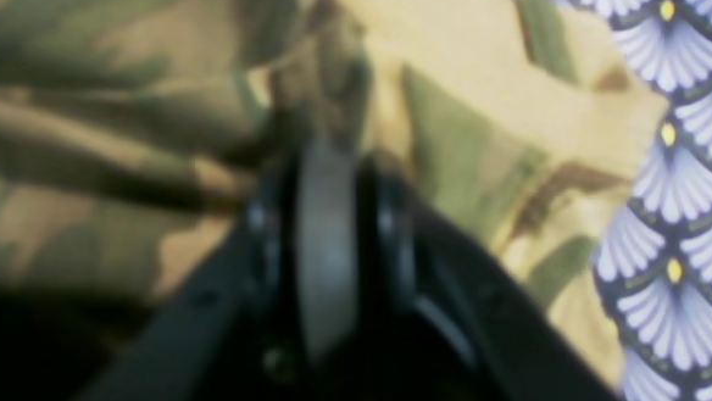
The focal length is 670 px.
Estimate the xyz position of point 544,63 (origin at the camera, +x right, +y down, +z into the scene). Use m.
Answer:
(0.048, -0.035, 0.175)

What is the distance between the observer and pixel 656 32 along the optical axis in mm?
196

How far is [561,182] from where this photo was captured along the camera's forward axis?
0.521 ft

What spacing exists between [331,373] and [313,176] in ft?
0.094

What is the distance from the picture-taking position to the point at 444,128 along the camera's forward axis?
15.4 centimetres

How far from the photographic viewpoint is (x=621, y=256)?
0.572ft

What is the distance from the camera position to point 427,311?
8.4 centimetres

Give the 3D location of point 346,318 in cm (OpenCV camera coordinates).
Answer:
(-0.1, 1.6, 9.1)

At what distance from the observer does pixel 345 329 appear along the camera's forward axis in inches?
3.59

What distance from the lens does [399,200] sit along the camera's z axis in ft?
0.324

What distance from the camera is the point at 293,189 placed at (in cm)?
10.2

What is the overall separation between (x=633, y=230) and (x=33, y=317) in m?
0.145

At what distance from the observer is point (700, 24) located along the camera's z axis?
0.653 ft

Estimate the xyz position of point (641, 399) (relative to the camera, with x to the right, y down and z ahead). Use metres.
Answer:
(0.071, 0.050, 0.164)
